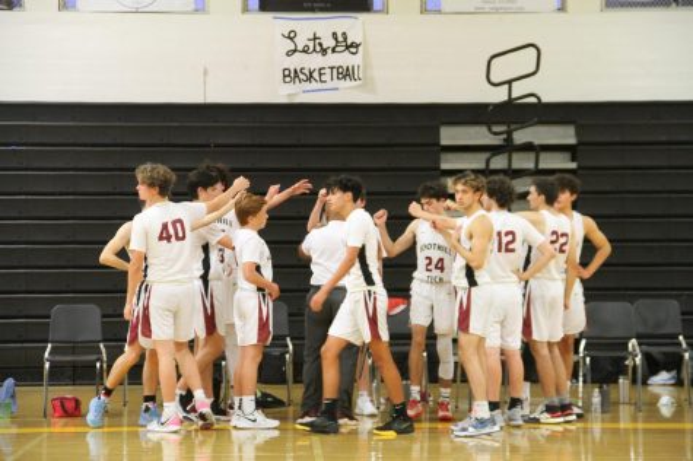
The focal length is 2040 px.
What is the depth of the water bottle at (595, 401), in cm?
1776.1
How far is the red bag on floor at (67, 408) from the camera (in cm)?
1720.8
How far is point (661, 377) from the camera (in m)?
21.838
